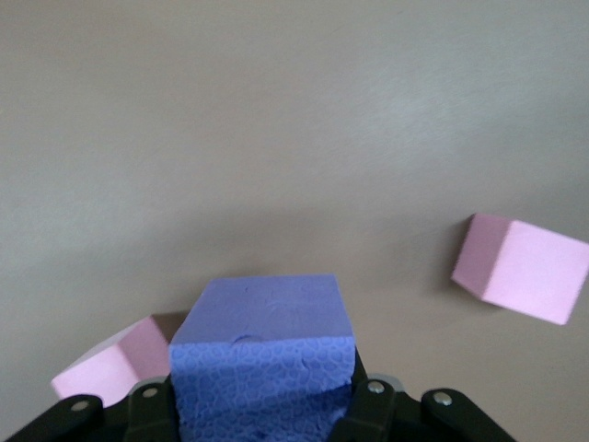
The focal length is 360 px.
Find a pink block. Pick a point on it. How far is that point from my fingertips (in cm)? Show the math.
Where the fingertips would meet: pixel (273, 352), depth ≈ 16.4 cm
Pink block: pixel (519, 268), depth ≈ 24.8 cm
Ahead = object depth − fingertip depth = 24.8 − 16.4 = 8.4 cm
Right of the fingertips ≈ 16.7 cm
Down from the fingertips ≈ -2.7 cm
Total distance = √(ahead² + right² + down²) = √(8.4² + 16.7² + (-2.7)²) = 18.9 cm
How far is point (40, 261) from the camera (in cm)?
32.3
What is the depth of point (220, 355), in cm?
10.8
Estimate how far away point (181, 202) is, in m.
0.311
